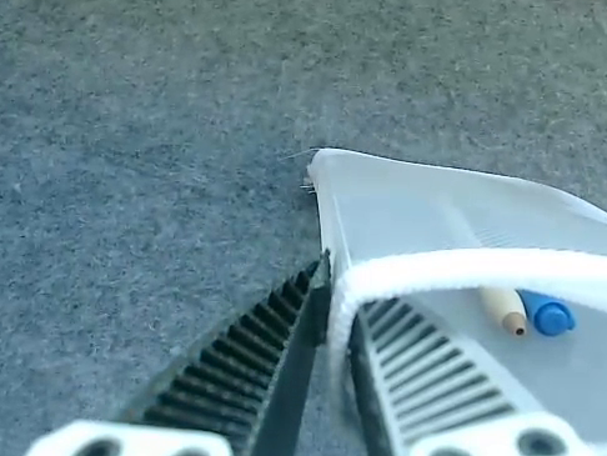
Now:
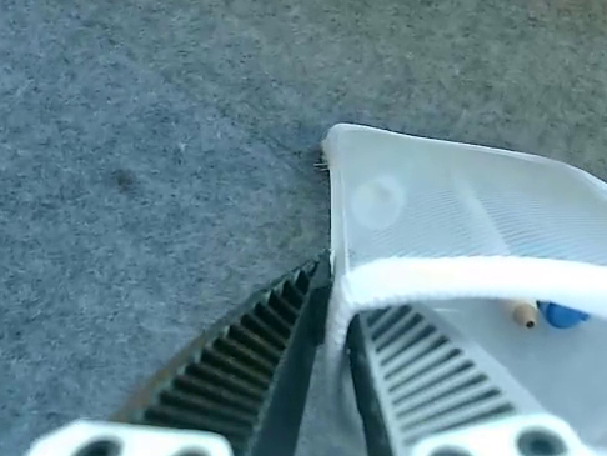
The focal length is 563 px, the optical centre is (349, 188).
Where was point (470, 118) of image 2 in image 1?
[297, 68]
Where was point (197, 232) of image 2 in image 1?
[60, 262]
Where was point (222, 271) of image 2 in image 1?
[96, 290]
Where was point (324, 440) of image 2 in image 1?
hidden
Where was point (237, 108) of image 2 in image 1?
[65, 130]
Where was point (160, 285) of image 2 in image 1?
[37, 324]
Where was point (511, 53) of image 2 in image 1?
out of view
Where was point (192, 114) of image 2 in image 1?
[20, 151]
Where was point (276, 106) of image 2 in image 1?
[104, 117]
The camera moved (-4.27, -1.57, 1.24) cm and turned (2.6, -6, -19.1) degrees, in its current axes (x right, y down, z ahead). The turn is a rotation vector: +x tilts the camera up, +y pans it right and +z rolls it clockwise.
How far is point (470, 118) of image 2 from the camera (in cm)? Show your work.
Same point in image 1: (297, 68)
Lens distortion: small
Without the rotation = (297, 68) rotated by (-2.6, 6, 19.1) degrees = (393, 94)
Disparity in x = 393 - 470 = -77 px
Pixels from centre = 393 - 349 = 44 px
Depth = (focal length × move right - pixels from centre × move ahead) / disparity = (563 × (-4.27) - 44 × 1.24) / (-77) = (-2404.01 - 54.56) / (-77) = -2458.57 / (-77) = 31.9 cm
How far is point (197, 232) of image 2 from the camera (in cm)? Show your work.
Same point in image 1: (60, 262)
Lens distortion: small
Without the rotation = (60, 262) rotated by (-2.6, 6, 19.1) degrees = (117, 198)
Disparity in x = 117 - 197 = -80 px
Pixels from centre = 117 - 349 = -232 px
Depth = (focal length × move right - pixels from centre × move ahead) / disparity = (563 × (-4.27) - (-232) × 1.24) / (-80) = (-2404.01 - (-287.68)) / (-80) = -2116.33 / (-80) = 26.5 cm
